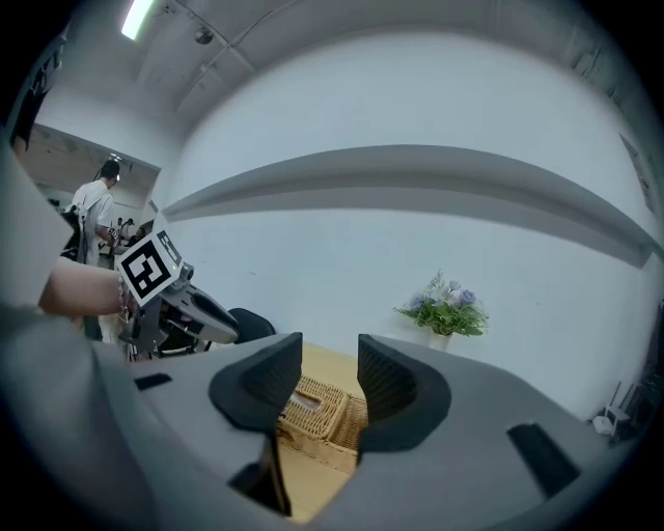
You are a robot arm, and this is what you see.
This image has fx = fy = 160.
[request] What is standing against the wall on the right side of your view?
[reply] A flower arrangement
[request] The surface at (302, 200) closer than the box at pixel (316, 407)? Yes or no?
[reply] No
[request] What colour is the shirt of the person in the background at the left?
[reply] White
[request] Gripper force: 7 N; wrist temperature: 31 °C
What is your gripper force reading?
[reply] 7 N
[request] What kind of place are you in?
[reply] An indoor room with white walls
